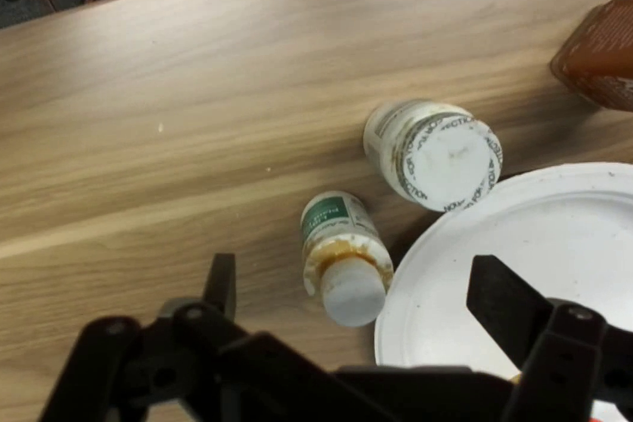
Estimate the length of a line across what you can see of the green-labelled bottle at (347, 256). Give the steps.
Physical span ~ 4.0 cm
Opposite edges: (303, 280), (380, 239)
Span in the image = sqrt((380 - 303)**2 + (280 - 239)**2) = 87 px
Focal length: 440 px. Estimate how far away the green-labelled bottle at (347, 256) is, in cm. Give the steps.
Distance from the camera = focal length * physical span / span in the image = 440 * 4.0 / 87 = 20.2 cm
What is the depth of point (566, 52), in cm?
23.1
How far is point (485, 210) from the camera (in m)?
0.24
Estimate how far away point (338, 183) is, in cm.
26.7
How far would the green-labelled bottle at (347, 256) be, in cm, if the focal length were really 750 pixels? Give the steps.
Distance from the camera = focal length * physical span / span in the image = 750 * 4.0 / 87 = 34.5 cm
